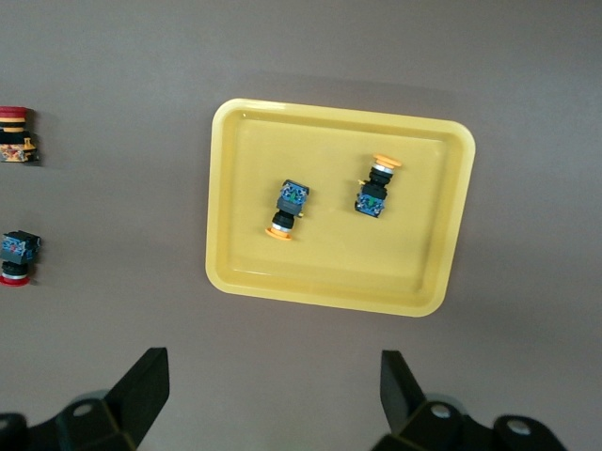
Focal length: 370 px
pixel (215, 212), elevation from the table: 1.2 inches
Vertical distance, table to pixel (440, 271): 1.1 inches
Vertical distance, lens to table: 19.8 inches
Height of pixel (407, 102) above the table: 0.0 inches
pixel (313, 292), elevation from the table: 0.8 inches
